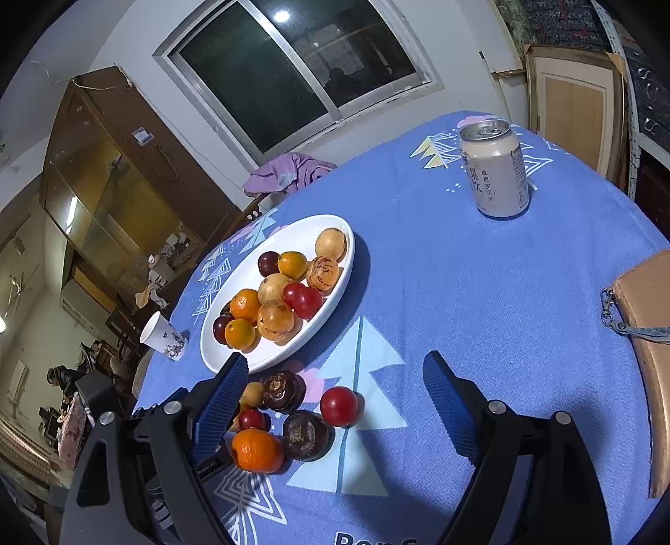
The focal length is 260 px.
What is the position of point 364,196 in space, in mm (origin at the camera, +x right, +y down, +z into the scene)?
(44, -145, 400)

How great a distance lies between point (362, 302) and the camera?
260 mm

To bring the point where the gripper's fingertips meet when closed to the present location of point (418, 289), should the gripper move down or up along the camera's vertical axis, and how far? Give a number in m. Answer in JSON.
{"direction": "up", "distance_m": 0.033}

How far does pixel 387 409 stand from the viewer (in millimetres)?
173

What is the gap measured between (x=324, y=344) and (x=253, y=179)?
111.8 centimetres

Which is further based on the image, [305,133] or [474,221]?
[305,133]

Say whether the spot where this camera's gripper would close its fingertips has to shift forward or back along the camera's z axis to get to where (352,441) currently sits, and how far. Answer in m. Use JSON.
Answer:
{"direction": "forward", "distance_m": 0.040}

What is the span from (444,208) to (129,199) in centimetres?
169.5

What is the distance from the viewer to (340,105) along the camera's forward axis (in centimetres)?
114.9

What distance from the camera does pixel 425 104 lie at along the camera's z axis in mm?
996

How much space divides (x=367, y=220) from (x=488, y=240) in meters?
0.177

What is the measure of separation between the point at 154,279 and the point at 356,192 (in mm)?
1402

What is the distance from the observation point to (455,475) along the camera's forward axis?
0.376 feet

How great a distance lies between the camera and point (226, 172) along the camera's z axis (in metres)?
1.329

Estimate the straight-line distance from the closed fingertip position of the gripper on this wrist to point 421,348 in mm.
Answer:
91

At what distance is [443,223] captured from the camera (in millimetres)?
267

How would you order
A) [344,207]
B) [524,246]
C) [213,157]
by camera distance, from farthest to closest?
[213,157] > [344,207] > [524,246]

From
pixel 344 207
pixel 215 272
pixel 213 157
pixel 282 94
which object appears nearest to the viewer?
pixel 344 207

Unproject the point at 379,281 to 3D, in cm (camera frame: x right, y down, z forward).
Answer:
(4.4, -0.4, 26.4)

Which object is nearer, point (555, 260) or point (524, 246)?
point (555, 260)

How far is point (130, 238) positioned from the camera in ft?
4.726

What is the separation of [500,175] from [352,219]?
0.229m

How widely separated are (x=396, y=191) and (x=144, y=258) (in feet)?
6.857

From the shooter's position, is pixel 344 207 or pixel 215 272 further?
pixel 215 272

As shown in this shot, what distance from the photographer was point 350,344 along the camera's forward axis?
0.234 metres

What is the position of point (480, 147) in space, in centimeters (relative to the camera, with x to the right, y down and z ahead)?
(12.8, -12.2, 17.8)

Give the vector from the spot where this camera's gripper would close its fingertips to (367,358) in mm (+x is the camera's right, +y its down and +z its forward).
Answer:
(25, 25, 85)
